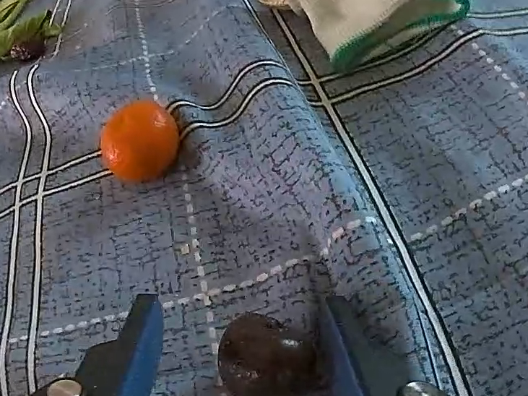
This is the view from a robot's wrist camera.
### If the orange located at column 140, row 139 were moved halfway toward the dark purple fruit located at column 269, row 368, would it then be right of the dark purple fruit located at column 269, row 368 in the camera's view?
Options: yes | no
no

### If this photo is mirrored horizontally, which side of the orange located at column 140, row 139 will the dark purple fruit located at column 269, row 368 be on, left or right?
Options: right | left
left

### Does reaching the dark purple fruit located at column 269, row 368 with the camera take a longer move than reaching the orange located at column 140, row 139?
Options: no | yes
no

